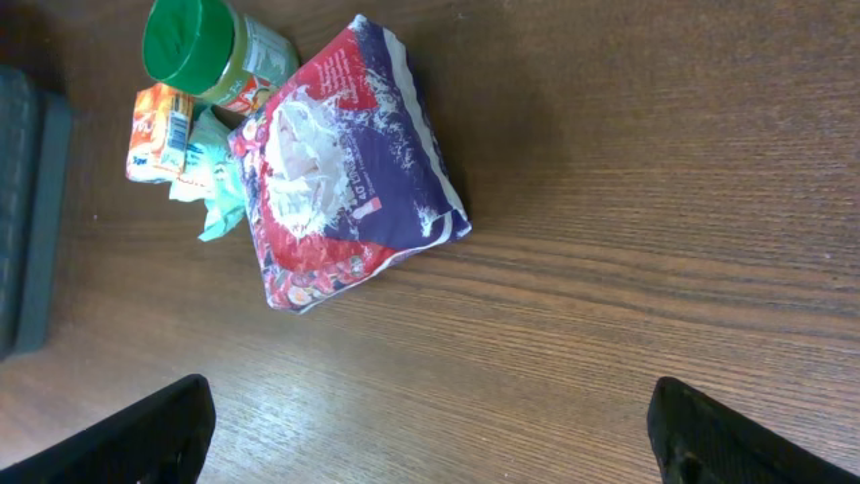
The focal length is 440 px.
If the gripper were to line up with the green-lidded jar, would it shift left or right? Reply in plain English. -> Confirmed: left.
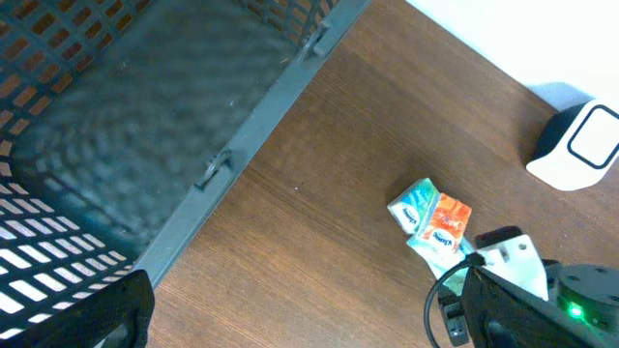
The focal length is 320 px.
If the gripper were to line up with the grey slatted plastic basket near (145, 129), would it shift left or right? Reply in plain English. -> Confirmed: left.
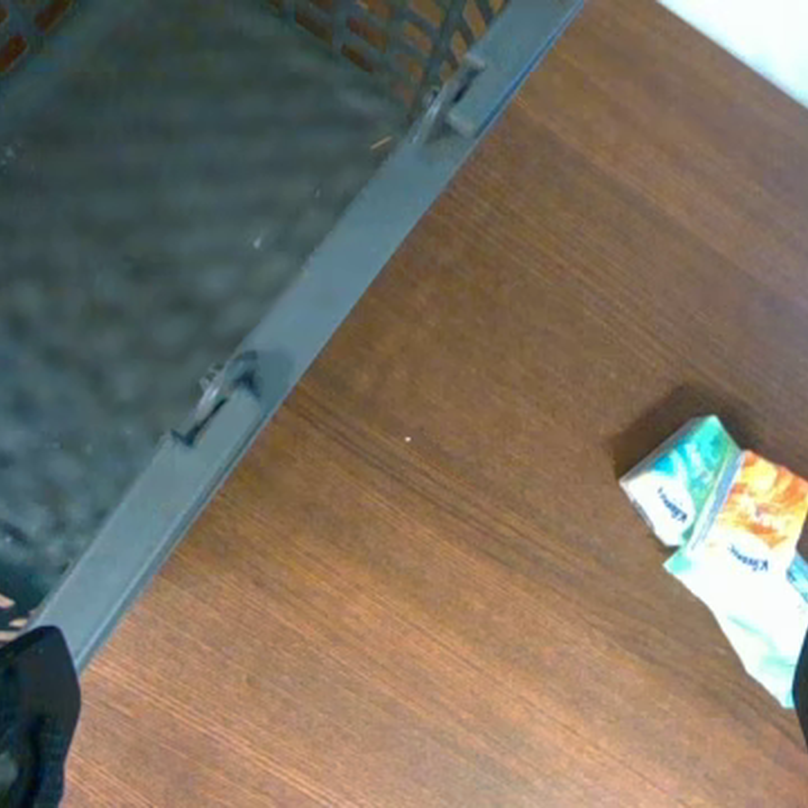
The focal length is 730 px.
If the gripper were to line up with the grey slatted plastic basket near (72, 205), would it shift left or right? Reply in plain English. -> Confirmed: left.
